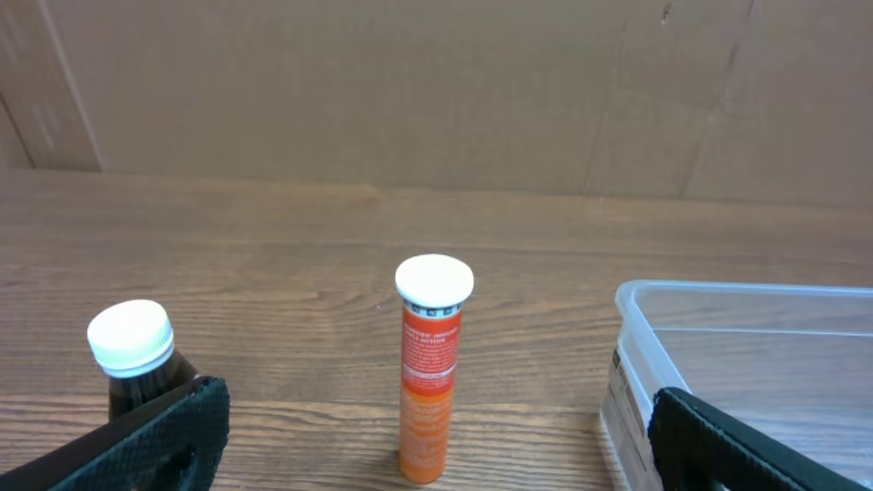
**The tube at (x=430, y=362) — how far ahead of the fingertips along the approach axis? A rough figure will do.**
8 cm along the approach axis.

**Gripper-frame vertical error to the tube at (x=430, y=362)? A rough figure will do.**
Move 6 cm down.

